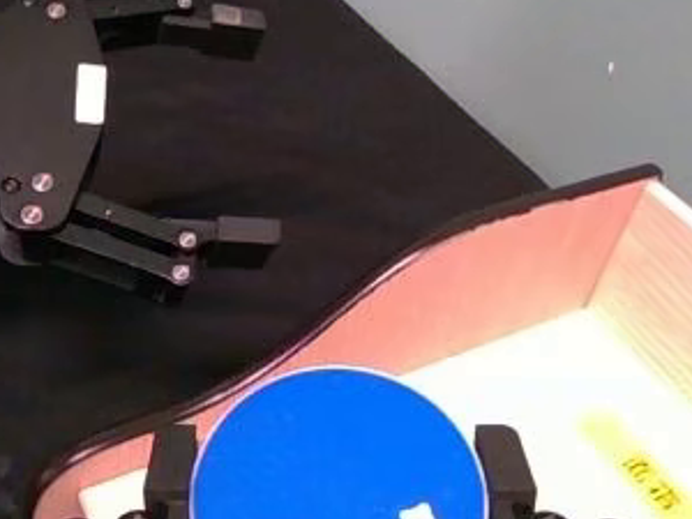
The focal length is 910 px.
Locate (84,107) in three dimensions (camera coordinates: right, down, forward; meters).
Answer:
(-0.074, -0.043, 0.250)

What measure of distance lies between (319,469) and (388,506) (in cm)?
1.2

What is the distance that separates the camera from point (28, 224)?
232mm

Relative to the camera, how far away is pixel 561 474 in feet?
0.837

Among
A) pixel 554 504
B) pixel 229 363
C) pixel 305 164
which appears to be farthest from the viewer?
pixel 305 164

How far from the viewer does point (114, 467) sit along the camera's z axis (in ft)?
0.729

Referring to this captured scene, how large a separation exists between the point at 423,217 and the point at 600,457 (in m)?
0.215

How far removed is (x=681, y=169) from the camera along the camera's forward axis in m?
0.430

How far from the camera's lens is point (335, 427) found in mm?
151

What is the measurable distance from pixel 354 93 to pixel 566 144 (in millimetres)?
127

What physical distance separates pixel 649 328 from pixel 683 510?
5.5 cm

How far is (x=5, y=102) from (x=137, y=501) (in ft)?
0.368

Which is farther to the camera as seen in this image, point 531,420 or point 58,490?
point 531,420

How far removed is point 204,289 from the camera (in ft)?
1.292

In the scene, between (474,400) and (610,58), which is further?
(610,58)

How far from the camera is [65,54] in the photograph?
255mm

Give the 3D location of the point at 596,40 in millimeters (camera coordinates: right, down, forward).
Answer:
(124, -110, 452)

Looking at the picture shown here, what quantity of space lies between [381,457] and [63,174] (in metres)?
0.134

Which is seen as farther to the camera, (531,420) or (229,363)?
(229,363)

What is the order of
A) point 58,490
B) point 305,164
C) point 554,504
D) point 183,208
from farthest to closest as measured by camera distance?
1. point 305,164
2. point 183,208
3. point 554,504
4. point 58,490

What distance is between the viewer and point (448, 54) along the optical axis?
1.806ft

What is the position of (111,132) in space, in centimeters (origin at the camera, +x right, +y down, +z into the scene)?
(-12.2, -6.6, 46.3)

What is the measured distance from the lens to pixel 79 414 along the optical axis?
335 millimetres
